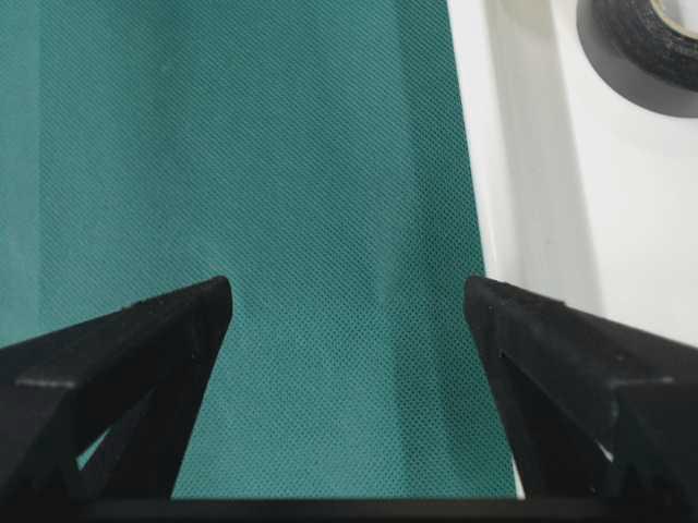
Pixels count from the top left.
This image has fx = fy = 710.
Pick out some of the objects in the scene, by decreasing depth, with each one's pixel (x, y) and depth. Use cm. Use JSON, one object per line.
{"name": "white plastic tray", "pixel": [587, 196], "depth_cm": 22.7}
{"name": "black tape roll", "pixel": [641, 53], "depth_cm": 21.6}

